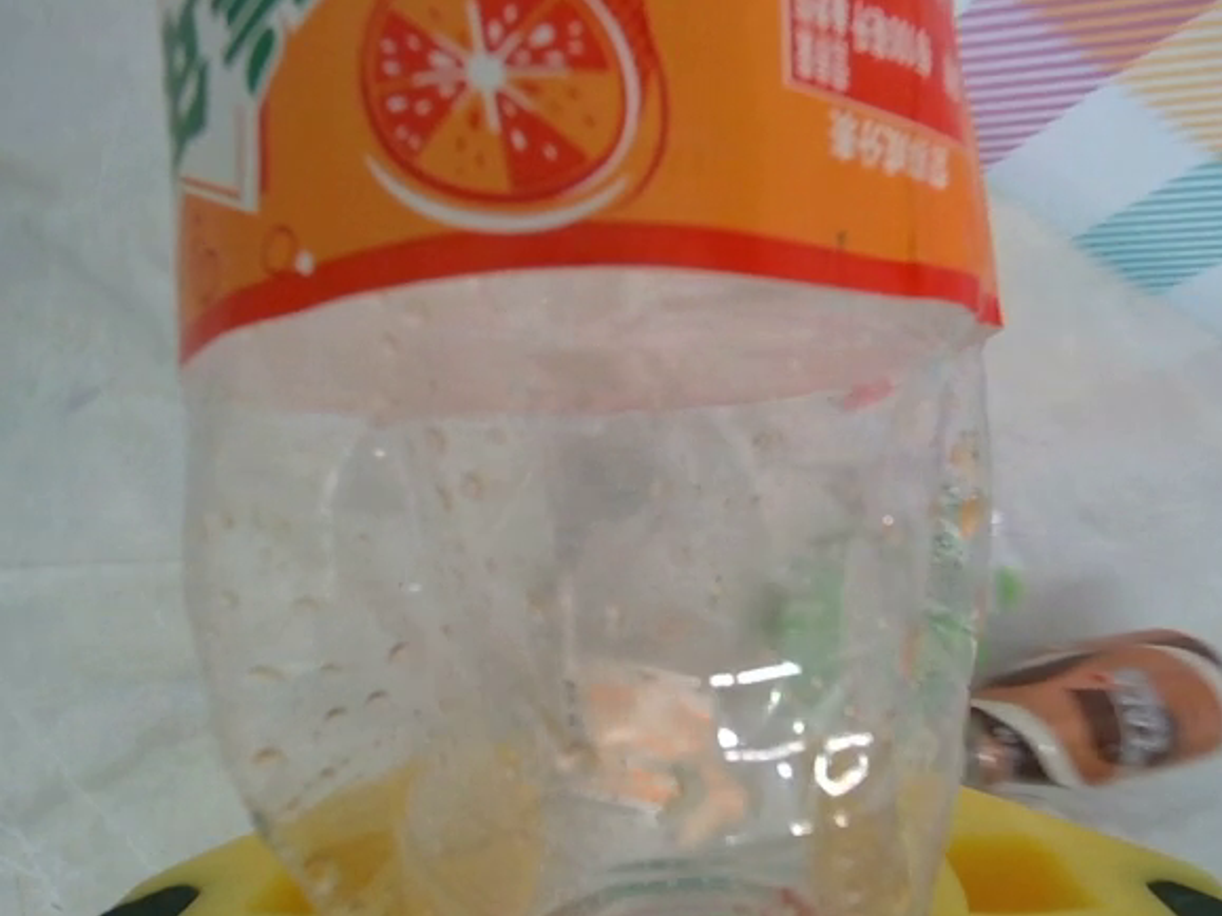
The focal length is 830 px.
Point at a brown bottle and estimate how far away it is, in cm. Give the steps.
Pixel: (1094, 712)
Edge pixels: (1087, 642), (1112, 779)
Span in the image = sqrt((1112 - 1087)**2 + (779 - 642)**2) = 139 px
Real span ~ 5.4 cm
Depth = focal length * real span / span in the image = 830 * 5.4 / 139 = 32.2 cm
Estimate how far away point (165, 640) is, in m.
0.221
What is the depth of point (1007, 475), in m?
0.417
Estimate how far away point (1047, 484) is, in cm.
43.0
